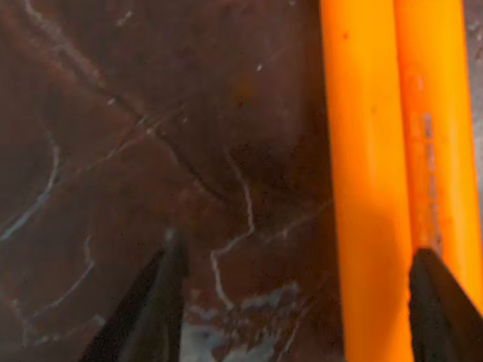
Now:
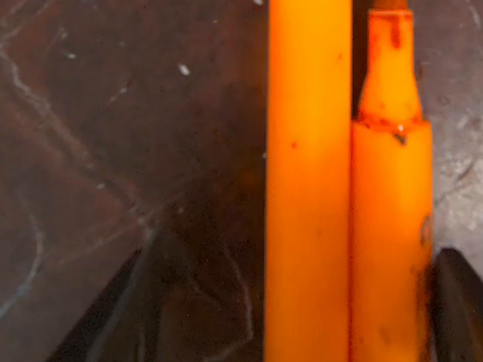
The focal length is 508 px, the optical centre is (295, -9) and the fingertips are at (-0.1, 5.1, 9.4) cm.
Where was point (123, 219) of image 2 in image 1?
[133, 131]
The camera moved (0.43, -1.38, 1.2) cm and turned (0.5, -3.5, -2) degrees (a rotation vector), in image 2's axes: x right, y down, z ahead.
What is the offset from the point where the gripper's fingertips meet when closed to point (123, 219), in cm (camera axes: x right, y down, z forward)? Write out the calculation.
Match in image 1: (133, 131)
Lens distortion: small
Corrected for the turn = (133, 131) rotated by (-0.5, 3.5, 2) degrees = (161, 128)
Parallax in y = 128 − 219 = -91 px
Pixels from centre = 128 − (-9) = 137 px
Depth = (focal length × move down − pixels from centre × move ahead) ÷ parallax = (508 × (-1.38) − 137 × 1.2) ÷ (-91) = (-701.04 − 164.4) ÷ (-91) = -865.44 ÷ (-91) = 9.5 cm
Right of the camera ≈ -3.2 cm
Down from the camera ≈ 4.0 cm
From the fingertips = (right, down, depth) − fingertips = (-3.2, 4.0, 9.5) − (-0.1, 5.1, 9.4) = (-3.1, -1.1, 0.1) cm
Between the fingers? maybe
